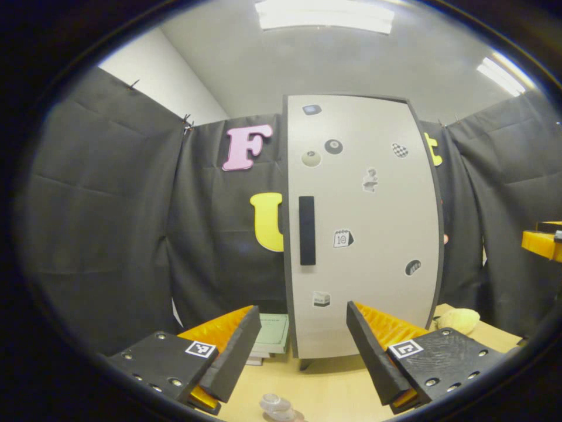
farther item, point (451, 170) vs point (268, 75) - point (268, 75)
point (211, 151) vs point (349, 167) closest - point (349, 167)
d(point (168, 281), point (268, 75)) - 2382 millimetres
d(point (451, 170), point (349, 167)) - 1085 millimetres
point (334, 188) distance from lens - 362 millimetres
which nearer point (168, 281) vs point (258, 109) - point (168, 281)
